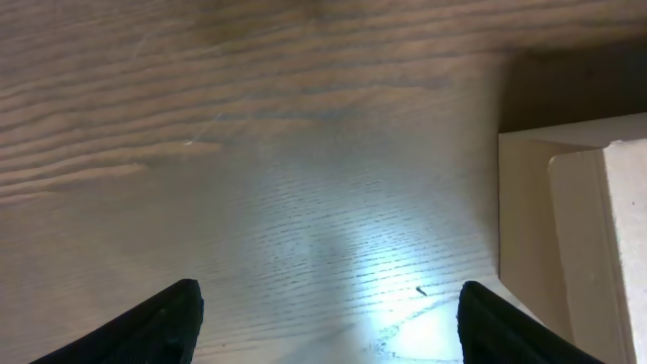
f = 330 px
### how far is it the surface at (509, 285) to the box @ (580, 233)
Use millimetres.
113 mm

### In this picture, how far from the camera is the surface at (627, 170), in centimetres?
16.4 cm

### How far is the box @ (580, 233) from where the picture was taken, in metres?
0.176 m

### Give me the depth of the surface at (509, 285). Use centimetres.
27.2 cm

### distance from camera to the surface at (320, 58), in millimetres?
240 mm

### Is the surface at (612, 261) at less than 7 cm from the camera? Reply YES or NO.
NO

